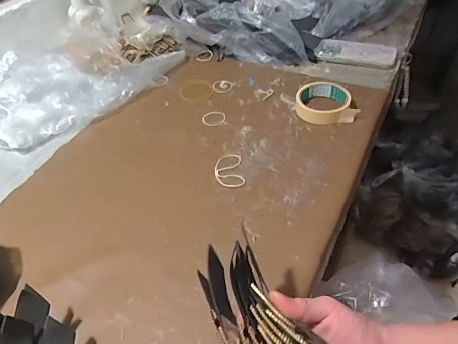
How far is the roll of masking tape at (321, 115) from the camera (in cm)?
64.7
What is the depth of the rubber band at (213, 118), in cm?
66.9
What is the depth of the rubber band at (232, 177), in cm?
56.9
